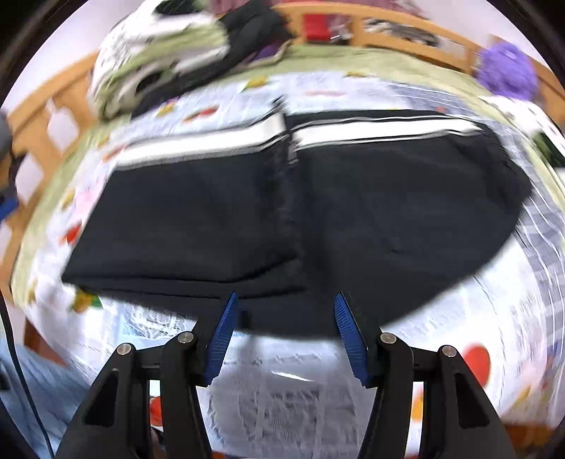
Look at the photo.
Say the depth of pixel (417, 397). I'd estimate 4.0 inches.
Tell me the distance from the viewpoint to pixel (318, 426). Depth: 4.2 inches.
which is nearer, the pants seen at (282, 212) or pixel (314, 307) Pixel (314, 307) is closer to the camera.
Can you tell how far pixel (350, 208) is from the camera? Somewhere near 7.2 inches.
Check whether the distance from the camera to pixel (319, 275) is below 7.9 inches. (yes/no) yes
What depth does the camera see pixel (387, 313) at? Pixel (387, 313) sits about 5.6 inches away.
I want to know how far pixel (450, 179) is from the camera. Around 7.3 inches.
